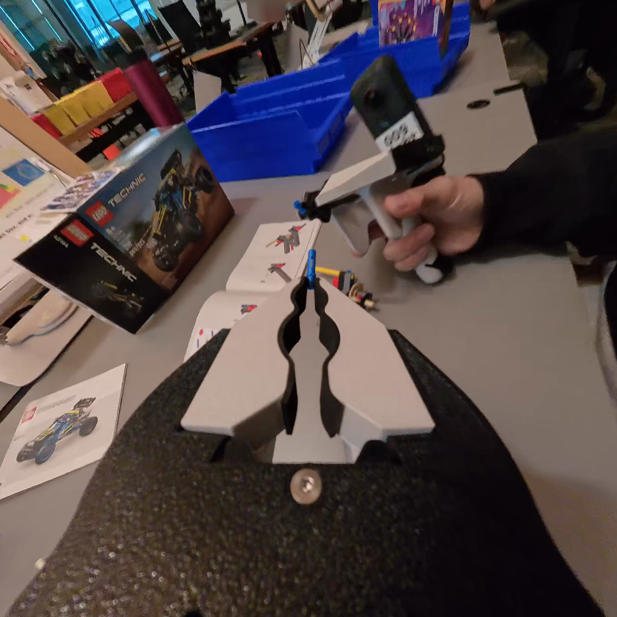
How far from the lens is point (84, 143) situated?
59.79 inches

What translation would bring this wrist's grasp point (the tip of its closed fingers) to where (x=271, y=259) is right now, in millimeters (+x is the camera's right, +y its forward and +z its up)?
(-50, 202, 53)

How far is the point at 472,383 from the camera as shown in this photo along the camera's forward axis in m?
0.201

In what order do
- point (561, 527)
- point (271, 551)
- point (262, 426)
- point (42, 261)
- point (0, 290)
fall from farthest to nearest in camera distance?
point (0, 290)
point (42, 261)
point (561, 527)
point (262, 426)
point (271, 551)

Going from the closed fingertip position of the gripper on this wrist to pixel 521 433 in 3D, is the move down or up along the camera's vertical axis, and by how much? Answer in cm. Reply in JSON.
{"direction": "down", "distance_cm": 9.9}

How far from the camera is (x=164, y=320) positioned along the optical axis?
34.6 centimetres

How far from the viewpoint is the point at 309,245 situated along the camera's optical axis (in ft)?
1.145

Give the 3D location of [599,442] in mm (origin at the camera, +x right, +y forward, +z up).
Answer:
(182, 162, -84)

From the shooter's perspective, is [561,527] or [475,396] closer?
[561,527]

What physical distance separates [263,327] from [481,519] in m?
0.077

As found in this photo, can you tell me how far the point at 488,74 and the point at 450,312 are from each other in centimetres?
65.1

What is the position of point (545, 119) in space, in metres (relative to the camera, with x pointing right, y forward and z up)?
(0.837, 0.914, 0.667)

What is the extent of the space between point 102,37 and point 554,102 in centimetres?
753.9

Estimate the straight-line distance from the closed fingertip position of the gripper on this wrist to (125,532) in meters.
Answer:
0.125

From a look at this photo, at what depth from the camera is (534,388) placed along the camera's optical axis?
0.616 ft

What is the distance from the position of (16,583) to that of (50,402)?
0.538 feet

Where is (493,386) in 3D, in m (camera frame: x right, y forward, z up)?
(0.140, 0.196, -0.059)

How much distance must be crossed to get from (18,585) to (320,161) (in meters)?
0.599

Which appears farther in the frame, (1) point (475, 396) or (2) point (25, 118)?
(2) point (25, 118)

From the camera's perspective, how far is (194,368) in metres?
0.080

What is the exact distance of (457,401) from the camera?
71 millimetres

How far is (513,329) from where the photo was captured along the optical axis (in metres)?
0.215

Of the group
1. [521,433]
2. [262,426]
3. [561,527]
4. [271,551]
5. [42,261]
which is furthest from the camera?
[42,261]

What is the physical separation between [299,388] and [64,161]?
1.424ft

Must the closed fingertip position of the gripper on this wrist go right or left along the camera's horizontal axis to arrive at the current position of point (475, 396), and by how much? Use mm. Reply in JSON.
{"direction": "right", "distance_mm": 126}

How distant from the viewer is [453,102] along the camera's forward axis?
47.6 centimetres

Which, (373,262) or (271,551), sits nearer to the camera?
(271,551)
